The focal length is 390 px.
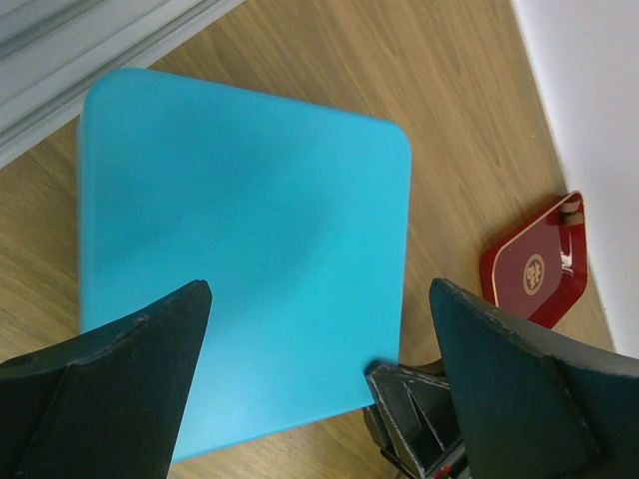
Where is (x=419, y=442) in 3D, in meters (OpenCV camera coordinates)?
(0.064, 0.133, 0.249)

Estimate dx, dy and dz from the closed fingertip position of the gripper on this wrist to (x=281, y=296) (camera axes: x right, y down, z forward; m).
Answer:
(-0.020, 0.014, 0.064)

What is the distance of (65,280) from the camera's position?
21.4 centimetres

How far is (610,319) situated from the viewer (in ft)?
2.360

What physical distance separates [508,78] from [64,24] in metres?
0.431

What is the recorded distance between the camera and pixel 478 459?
0.104 meters

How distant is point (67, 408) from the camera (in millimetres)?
67

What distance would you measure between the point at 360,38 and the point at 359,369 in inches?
10.04

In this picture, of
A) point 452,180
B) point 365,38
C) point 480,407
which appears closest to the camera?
point 480,407

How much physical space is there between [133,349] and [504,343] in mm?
87

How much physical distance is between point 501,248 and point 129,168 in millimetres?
392

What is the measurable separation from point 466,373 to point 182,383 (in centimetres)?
8.7

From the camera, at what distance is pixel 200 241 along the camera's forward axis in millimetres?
187

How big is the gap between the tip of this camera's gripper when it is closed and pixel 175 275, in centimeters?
7.5

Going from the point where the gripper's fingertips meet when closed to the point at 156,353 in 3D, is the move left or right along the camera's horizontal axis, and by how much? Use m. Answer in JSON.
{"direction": "left", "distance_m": 0.042}

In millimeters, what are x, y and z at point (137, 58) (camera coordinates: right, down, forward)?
(-107, -105, 226)

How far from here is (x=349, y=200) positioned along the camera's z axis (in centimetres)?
23.1

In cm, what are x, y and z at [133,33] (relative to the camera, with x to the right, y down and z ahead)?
(-10.9, -11.9, 22.4)

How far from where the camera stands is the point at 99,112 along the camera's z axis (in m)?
0.163

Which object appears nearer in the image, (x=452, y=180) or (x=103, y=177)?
(x=103, y=177)

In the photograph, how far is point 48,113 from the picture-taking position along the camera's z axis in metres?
0.206

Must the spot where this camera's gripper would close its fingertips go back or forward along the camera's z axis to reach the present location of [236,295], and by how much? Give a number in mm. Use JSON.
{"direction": "forward", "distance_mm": 50}

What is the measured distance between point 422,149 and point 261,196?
0.222 metres

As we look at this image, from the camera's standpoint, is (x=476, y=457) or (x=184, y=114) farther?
(x=184, y=114)

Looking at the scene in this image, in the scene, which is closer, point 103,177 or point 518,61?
point 103,177

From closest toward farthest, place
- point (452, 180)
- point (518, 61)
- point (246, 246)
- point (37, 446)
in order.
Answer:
point (37, 446) < point (246, 246) < point (452, 180) < point (518, 61)

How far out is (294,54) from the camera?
281mm
